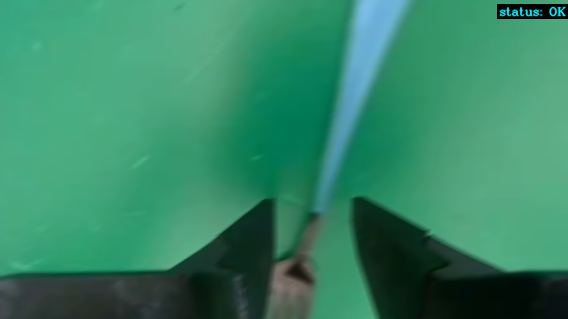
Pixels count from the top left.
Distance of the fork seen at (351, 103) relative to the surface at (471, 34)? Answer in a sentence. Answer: In the real scene, the surface at (471, 34) and the fork seen at (351, 103) are separated by 5.0 cm, point to point.
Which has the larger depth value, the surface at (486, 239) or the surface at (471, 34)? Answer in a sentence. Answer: Of the surface at (486, 239) and the surface at (471, 34), the one farther from the camera is the surface at (486, 239).
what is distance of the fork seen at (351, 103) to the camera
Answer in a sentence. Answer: Seen from the camera, the fork seen at (351, 103) lies at a depth of 11.1 cm.
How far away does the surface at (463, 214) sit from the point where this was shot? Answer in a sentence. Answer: The z-distance from the camera to the surface at (463, 214) is 13.0 cm.
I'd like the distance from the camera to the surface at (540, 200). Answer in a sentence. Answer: The surface at (540, 200) lies at roughly 13.1 cm from the camera.
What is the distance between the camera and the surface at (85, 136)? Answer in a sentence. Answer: The z-distance from the camera to the surface at (85, 136) is 10.8 cm.
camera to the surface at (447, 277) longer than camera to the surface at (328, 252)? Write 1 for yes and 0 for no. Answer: 0
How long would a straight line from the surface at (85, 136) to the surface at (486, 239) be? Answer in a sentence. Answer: The surface at (486, 239) lies at a distance from the surface at (85, 136) of about 17.6 cm.
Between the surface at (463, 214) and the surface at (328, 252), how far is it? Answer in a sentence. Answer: Between the surface at (328, 252) and the surface at (463, 214), the distance is 6.2 cm.
